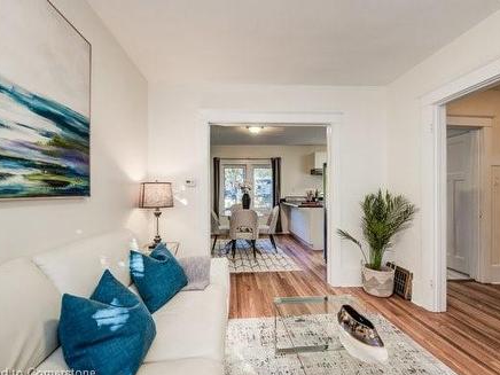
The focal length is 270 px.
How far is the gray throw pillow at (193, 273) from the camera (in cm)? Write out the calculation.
Endpoints: (194, 256), (194, 290)
Actual size ≈ 27.6 cm
Size in pixels = 290 - 256 = 34 px
Distance = focal length × actual size / size in pixels = 270 × 27.6 / 34 = 219.2 cm
